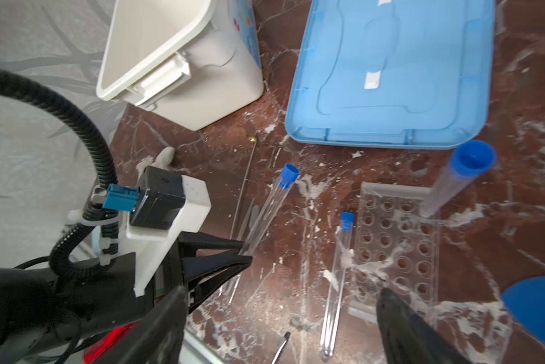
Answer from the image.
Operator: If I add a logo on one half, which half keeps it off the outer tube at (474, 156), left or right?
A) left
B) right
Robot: A)
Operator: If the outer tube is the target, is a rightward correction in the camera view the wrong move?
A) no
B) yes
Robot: A)
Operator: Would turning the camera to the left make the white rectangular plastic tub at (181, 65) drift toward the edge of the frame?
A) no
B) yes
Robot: A)
